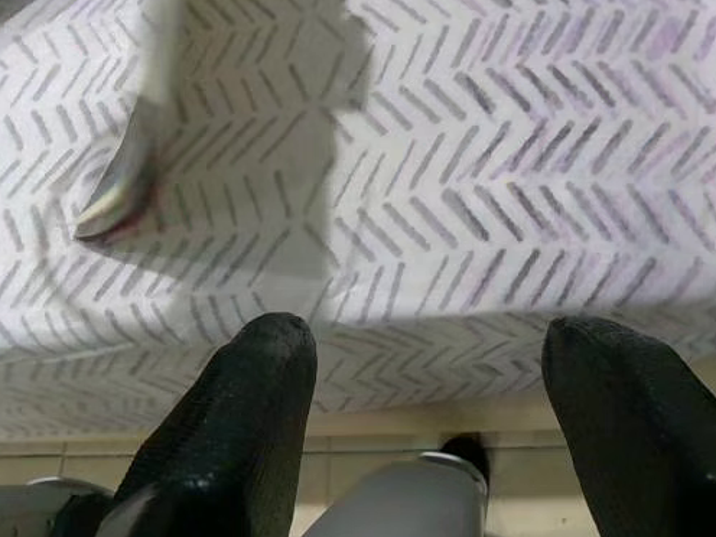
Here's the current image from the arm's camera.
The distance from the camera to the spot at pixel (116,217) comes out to 35.1 cm.
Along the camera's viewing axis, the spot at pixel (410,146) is 32.2 cm out.
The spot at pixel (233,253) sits 32.7 cm from the camera.
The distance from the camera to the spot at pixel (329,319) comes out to 31.6 cm.
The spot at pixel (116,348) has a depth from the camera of 35.1 cm.
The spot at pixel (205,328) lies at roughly 32.9 cm from the camera.
